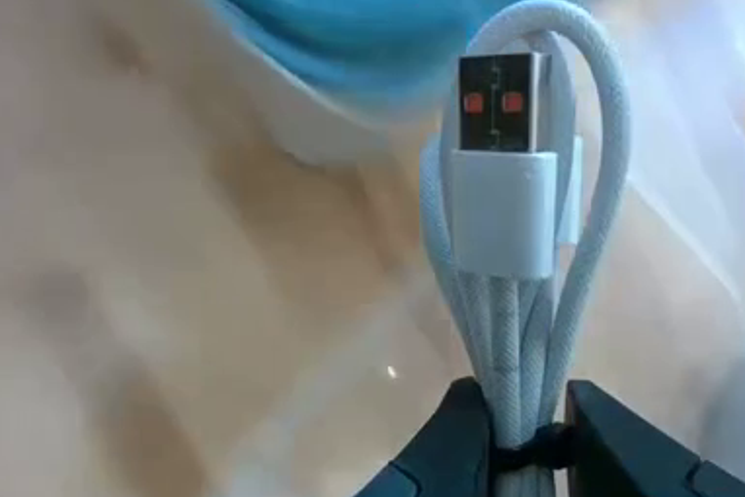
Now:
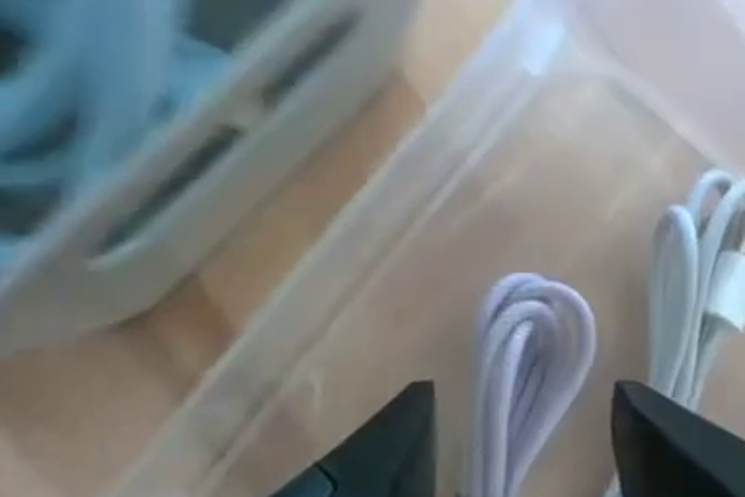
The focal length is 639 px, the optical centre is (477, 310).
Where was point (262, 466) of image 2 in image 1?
[436, 300]
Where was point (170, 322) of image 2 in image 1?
[392, 187]
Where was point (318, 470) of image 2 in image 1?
on the gripper
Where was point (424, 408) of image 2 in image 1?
on the gripper
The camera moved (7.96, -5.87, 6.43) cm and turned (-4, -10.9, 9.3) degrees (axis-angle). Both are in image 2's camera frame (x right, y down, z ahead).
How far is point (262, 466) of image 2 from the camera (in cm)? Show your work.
Same point in image 1: (436, 300)
Lens distortion: small
With the camera's turn undone = (436, 300) rotated by (4, 10.9, -9.3) degrees = (553, 252)
Shift in x = 553 - 262 = 291 px
Pixels from centre = 553 - 477 = 76 px
Depth = (focal length · move right - pixels from centre · move ahead) / shift = (639 · 7.96 - 76 · 6.43) / 291 = (5086.44 - 488.68) / 291 = 4597.76 / 291 = 15.8 cm
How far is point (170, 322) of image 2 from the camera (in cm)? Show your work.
Same point in image 1: (392, 187)
Lens distortion: small
With the camera's turn undone = (392, 187) rotated by (4, 10.9, -9.3) degrees = (491, 147)
Shift in x = 491 - 170 = 321 px
Pixels from centre = 491 - 477 = 14 px
Depth = (focal length · move right - pixels from centre · move ahead) / shift = (639 · 7.96 - 14 · 6.43) / 321 = (5086.44 - 90.02) / 321 = 4996.42 / 321 = 15.6 cm
